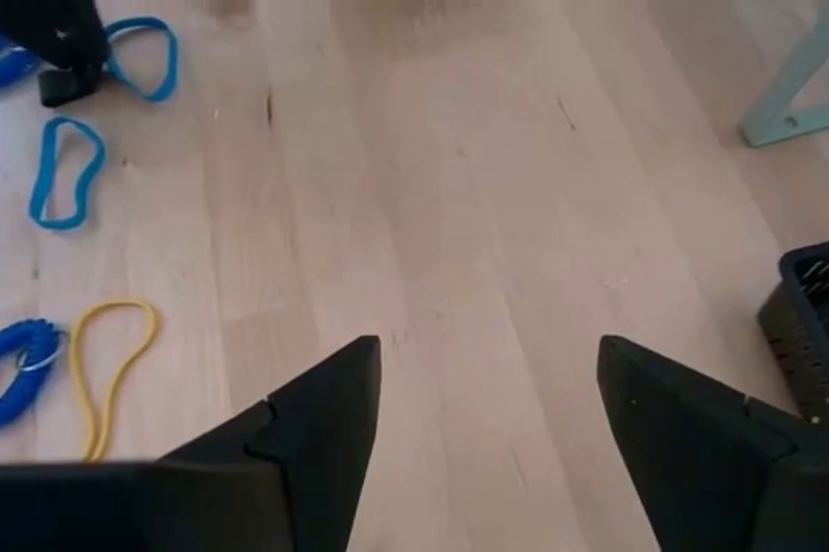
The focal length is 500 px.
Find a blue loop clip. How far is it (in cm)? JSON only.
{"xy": [29, 338], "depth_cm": 24.7}
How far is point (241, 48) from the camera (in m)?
0.314
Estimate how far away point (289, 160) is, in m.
0.284
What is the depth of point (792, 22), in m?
0.299
